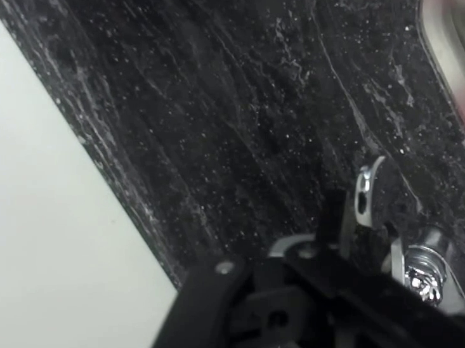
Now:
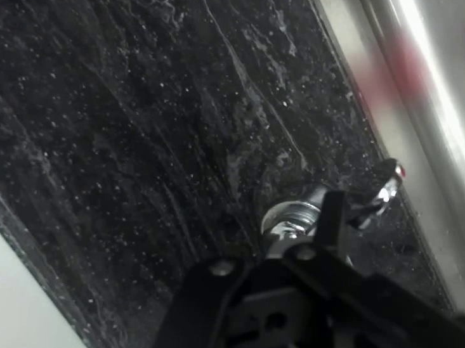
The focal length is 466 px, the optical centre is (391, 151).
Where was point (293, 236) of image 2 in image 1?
[415, 280]
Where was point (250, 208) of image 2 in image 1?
[366, 249]
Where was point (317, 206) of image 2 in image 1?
[434, 249]
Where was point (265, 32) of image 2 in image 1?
[384, 86]
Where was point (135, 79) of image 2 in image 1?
[264, 132]
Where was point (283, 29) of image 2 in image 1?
[401, 82]
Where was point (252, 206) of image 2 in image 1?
[368, 247]
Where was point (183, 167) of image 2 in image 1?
[304, 210]
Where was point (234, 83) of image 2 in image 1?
[354, 133]
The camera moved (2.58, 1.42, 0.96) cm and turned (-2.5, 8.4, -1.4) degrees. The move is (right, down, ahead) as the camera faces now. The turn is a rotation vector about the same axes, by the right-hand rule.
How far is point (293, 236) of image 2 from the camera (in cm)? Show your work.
Same point in image 1: (415, 280)
Lens distortion: small
Without the rotation = (415, 280) rotated by (2.5, -8.4, 1.4) degrees = (344, 258)
Shift in x = 344 − 293 = 51 px
Pixels from centre = 344 − 391 = -47 px
Depth = (focal length × move right − pixels from centre × move ahead) ÷ shift = (466 × 2.58 − (-47) × 0.96) ÷ 51 = (1202.28 − (-45.12)) ÷ 51 = 1247.4 ÷ 51 = 24.5 cm
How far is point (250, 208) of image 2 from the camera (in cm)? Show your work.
Same point in image 1: (366, 249)
Lens distortion: small
Without the rotation = (366, 249) rotated by (2.5, -8.4, 1.4) degrees = (295, 228)
Shift in x = 295 − 250 = 45 px
Pixels from centre = 295 − 391 = -96 px
Depth = (focal length × move right − pixels from centre × move ahead) ÷ shift = (466 × 2.58 − (-96) × 0.96) ÷ 45 = (1202.28 − (-92.16)) ÷ 45 = 1294.44 ÷ 45 = 28.8 cm
